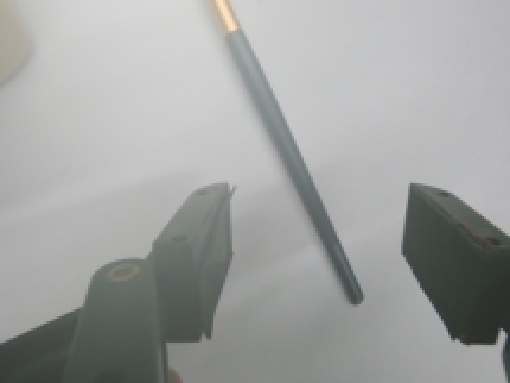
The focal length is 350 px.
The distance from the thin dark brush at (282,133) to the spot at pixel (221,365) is 3 inches.
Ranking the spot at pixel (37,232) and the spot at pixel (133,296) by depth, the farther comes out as the spot at pixel (37,232).
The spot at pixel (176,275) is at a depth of 3 inches.
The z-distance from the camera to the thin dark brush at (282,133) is 5 inches.
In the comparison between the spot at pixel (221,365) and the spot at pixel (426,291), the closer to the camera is the spot at pixel (426,291).
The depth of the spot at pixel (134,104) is 5 inches.
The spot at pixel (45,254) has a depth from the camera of 5 inches.
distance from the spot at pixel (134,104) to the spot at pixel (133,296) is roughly 3 inches
